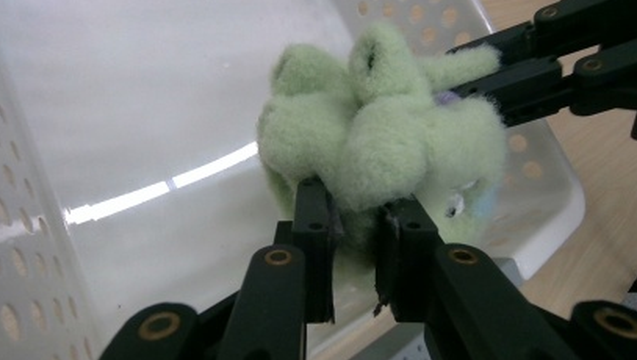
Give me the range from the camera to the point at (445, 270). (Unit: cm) 6.2 centimetres.
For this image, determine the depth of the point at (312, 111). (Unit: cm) 9.4 centimetres.
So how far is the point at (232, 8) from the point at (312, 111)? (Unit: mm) 149 millimetres.
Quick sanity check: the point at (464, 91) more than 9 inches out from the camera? No.
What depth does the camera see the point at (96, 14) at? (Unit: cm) 17.1 centimetres.
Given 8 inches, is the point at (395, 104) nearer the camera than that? Yes.
